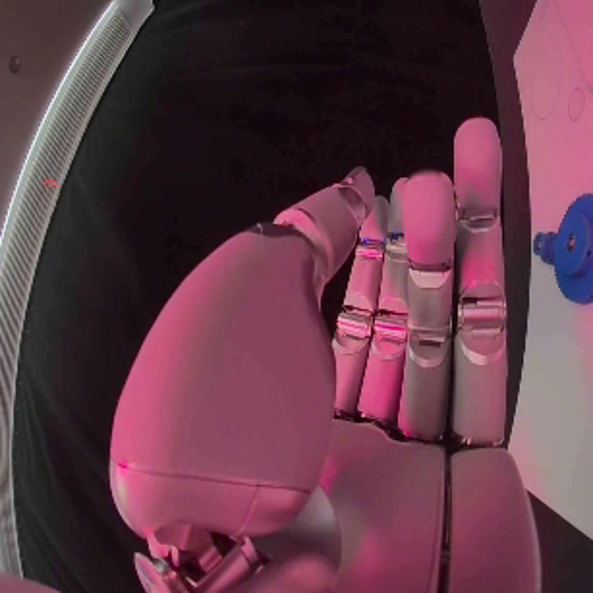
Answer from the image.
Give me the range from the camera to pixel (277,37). 29.3 in
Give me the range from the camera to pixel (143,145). 33.3 in
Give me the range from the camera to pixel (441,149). 21.6 in
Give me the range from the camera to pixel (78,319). 32.8 in
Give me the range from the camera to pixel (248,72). 29.6 in
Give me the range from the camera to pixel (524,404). 6.8 in
